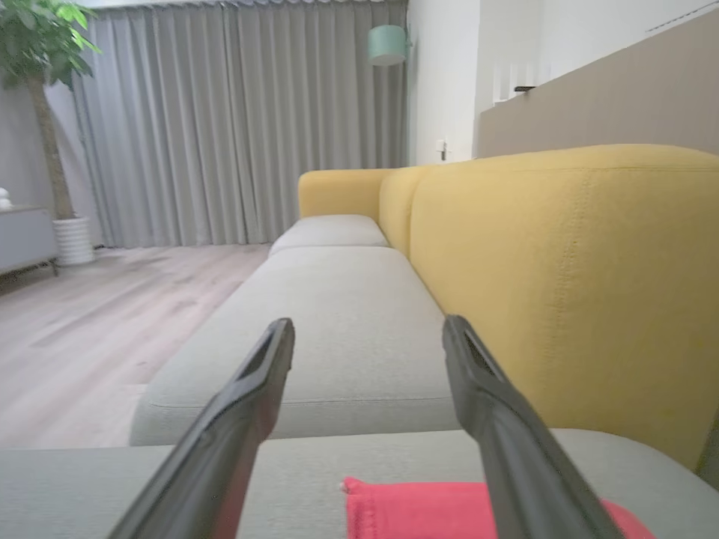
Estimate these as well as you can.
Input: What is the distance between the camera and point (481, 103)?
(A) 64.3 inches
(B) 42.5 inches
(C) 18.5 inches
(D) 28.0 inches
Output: A
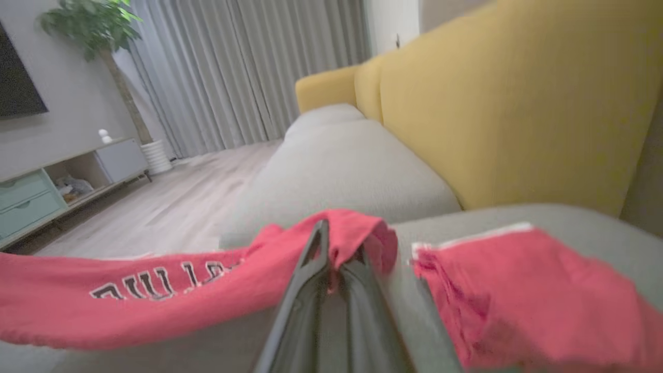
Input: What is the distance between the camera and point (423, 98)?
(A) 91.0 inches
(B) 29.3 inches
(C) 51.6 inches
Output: B
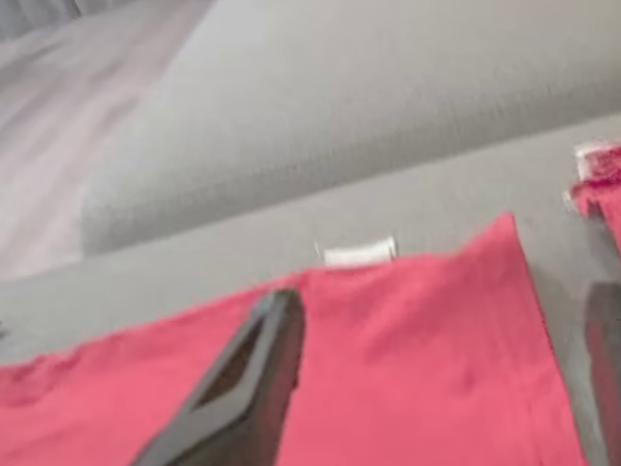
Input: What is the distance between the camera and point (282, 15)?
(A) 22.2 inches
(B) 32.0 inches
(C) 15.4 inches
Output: B
